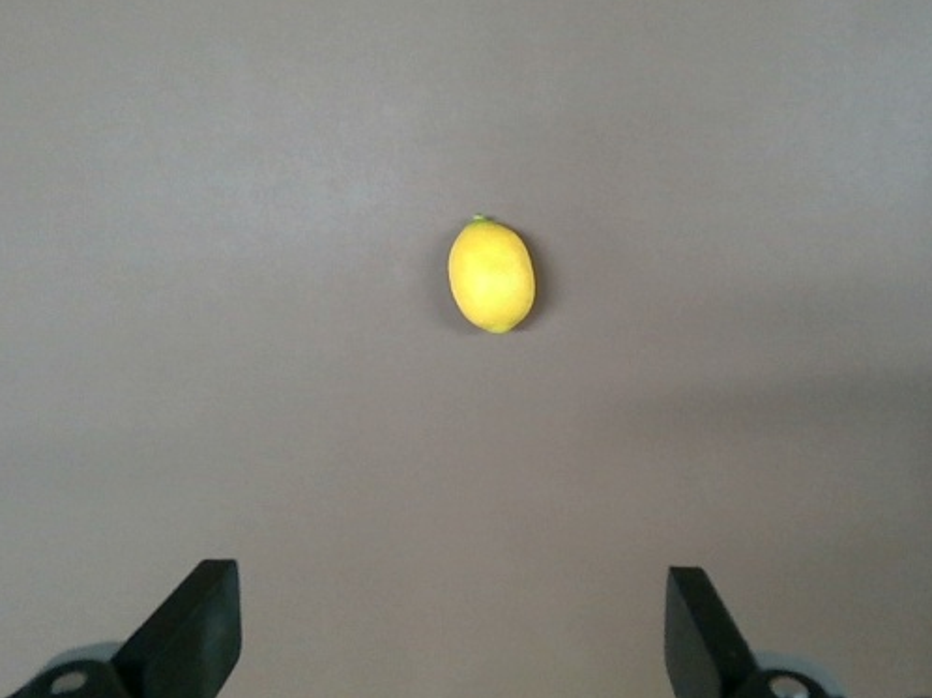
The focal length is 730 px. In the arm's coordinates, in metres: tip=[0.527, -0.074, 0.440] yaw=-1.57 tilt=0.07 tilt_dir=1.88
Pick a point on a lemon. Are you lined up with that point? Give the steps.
Lemon: pixel (491, 277)
Spot straight below the gripper: (524, 344)
Gap right in the image ≈ -0.023 m
Gap up in the image ≈ 0.057 m
Image right, in the arm's axes = (cos(yaw), sin(yaw)) = (cos(-1.57), sin(-1.57)) = (0.001, -1.000)
Image up, in the arm's axes = (-sin(yaw), cos(yaw)) = (1.000, 0.001)
Move = gap right * image right + gap up * image up = -0.023 * (0.001, -1.000) + 0.057 * (1.000, 0.001) = (0.057, 0.023) m
New position = tip + move = (0.527, -0.074) + (0.057, 0.023) = (0.584, -0.051) m
Distance to move = sqrt(0.057^2 + 0.023^2) = 0.061 m
Lined up (within 0.02 m)? 0.061 >= 0.02, so no
